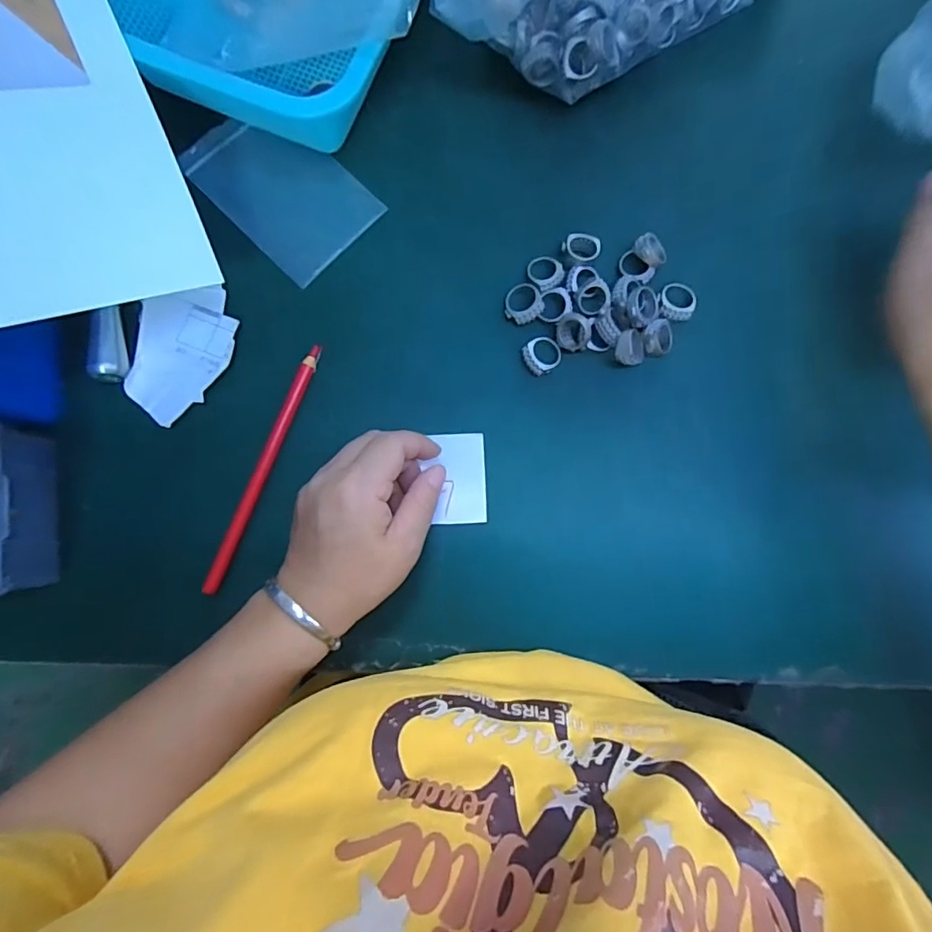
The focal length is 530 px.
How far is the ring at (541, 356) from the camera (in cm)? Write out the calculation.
Edge pixels: (521, 355), (561, 355)
Actual span across the view: about 2.6 cm
Span in pixels = 561 - 521 = 40 px
Depth = focal length * actual span / span in pixels = 530 * 2.6 / 40 = 34.5 cm
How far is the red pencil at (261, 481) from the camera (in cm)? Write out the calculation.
Edge pixels: (317, 345), (206, 595)
Actual span across the view: about 17.1 cm
Span in pixels = sqrt((317 - 206)^2 + (595 - 345)^2) = 274 px
Depth = focal length * actual span / span in pixels = 530 * 17.1 / 274 = 33.1 cm
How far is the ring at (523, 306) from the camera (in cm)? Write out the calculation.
Edge pixels: (523, 282), (523, 325)
Actual span across the view: about 2.8 cm
Span in pixels = 325 - 282 = 43 px
Depth = focal length * actual span / span in pixels = 530 * 2.8 / 43 = 34.5 cm
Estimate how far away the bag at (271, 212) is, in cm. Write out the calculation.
Edge pixels: (217, 126), (344, 250)
Actual span across the view: about 11.9 cm
Span in pixels = sqrt((344 - 217)^2 + (250 - 126)^2) = 177 px
Depth = focal length * actual span / span in pixels = 530 * 11.9 / 177 = 35.6 cm
